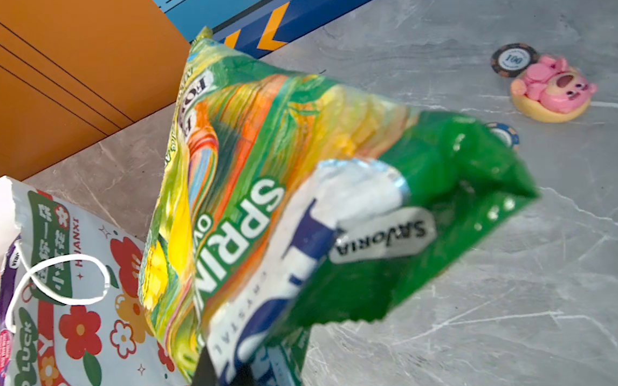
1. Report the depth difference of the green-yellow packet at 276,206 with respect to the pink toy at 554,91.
-31.5cm
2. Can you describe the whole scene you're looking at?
A shiny, colourful packet is up close in the middle of the view, above a grey marble-look surface. A gift bag with a white cord handle stands at the left, with an orange and blue object behind it. A small pink toy and a couple of round chips lie at the upper right.
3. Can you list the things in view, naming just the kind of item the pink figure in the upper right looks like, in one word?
Toy
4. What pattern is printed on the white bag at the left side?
Colourful flowers
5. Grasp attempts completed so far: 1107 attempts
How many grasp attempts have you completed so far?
I have completed 1107 grasp attempts so far.
